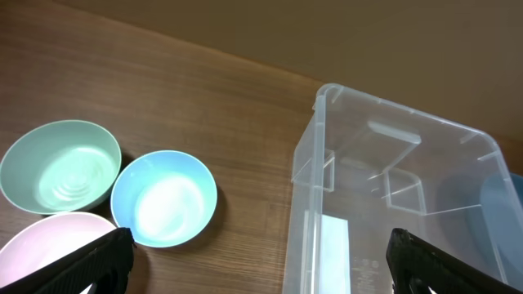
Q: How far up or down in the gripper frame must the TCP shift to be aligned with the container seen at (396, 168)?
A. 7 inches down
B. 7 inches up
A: A
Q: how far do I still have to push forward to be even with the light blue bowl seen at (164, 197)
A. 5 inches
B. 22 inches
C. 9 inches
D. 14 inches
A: C
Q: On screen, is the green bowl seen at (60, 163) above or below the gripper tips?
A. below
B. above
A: B
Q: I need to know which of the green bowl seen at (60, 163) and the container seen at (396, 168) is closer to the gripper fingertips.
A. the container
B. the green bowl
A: B
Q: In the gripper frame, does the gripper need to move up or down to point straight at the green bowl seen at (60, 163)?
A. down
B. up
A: A
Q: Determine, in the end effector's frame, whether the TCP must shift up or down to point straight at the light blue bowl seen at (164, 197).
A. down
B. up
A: A
